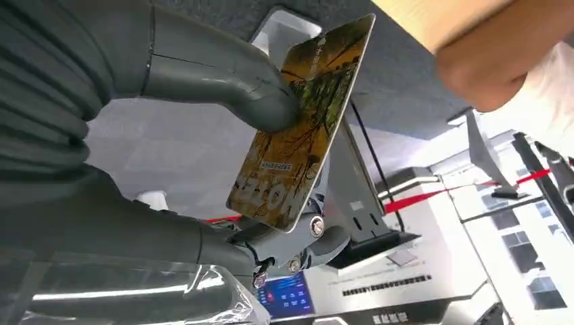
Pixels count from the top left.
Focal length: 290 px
The camera depth at the point at column 327, row 277 is seventeen feet.
